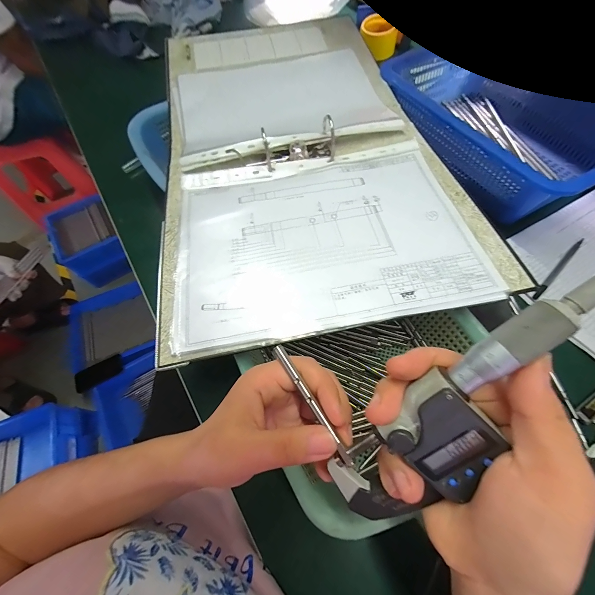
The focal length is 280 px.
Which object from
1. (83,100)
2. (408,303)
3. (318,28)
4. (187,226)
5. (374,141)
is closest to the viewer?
(408,303)

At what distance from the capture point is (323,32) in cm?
49.1

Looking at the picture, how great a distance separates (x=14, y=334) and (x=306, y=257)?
48.11 inches

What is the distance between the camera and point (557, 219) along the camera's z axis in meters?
0.416

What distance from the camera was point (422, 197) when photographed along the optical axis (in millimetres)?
315

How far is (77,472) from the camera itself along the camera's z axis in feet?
0.683

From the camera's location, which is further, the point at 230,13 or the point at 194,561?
the point at 230,13

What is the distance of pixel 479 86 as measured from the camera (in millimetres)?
532

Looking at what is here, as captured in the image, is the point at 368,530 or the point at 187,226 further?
the point at 187,226

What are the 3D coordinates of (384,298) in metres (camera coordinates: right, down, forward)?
(0.080, 0.001, 0.258)

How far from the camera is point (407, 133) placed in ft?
1.268

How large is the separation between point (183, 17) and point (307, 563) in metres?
1.063

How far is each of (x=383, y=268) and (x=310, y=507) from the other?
211mm

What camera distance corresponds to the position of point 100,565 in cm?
17.8

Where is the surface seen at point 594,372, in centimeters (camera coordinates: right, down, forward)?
(34.0, 8.5, 32.2)

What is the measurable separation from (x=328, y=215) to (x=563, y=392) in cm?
31.9

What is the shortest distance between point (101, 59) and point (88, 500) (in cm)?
92.2

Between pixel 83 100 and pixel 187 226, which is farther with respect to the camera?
pixel 83 100

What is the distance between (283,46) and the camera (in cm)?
48.6

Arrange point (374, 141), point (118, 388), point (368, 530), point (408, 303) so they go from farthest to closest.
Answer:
point (118, 388)
point (374, 141)
point (408, 303)
point (368, 530)

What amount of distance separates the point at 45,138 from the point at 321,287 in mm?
1254

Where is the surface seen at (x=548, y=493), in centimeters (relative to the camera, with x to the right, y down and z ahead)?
(9.7, 7.6, 10.9)

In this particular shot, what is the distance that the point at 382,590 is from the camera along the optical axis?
25.3 cm
